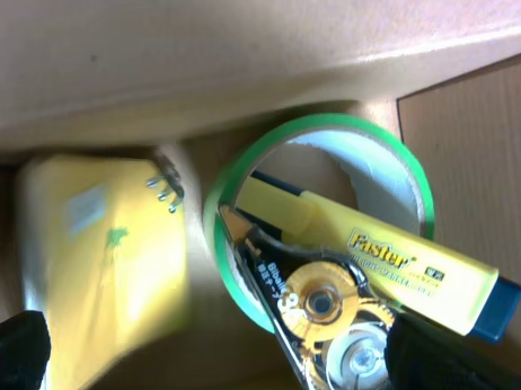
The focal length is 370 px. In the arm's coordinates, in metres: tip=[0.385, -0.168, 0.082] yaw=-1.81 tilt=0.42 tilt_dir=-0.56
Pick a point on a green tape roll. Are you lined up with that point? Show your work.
Green tape roll: at (316, 123)
Spot straight below the gripper: (190, 266)
Gap right in the image ≈ 0.042 m
Gap up in the image ≈ 0.061 m
Image right, in the arm's axes = (cos(yaw), sin(yaw)) = (cos(-1.81), sin(-1.81)) = (-0.237, -0.972)
Image up, in the arm's axes = (-sin(yaw), cos(yaw)) = (0.972, -0.237)
Move = gap right × image right + gap up × image up = 0.042 × (-0.237, -0.972) + 0.061 × (0.972, -0.237) = (0.049, -0.055) m
Target = tip + move = (0.385, -0.168) + (0.049, -0.055) = (0.434, -0.223) m
Distance to move = √(0.049² + (-0.055)²) = 0.074 m
Lined up (within 0.02 m)? 0.074 ≥ 0.02, so no
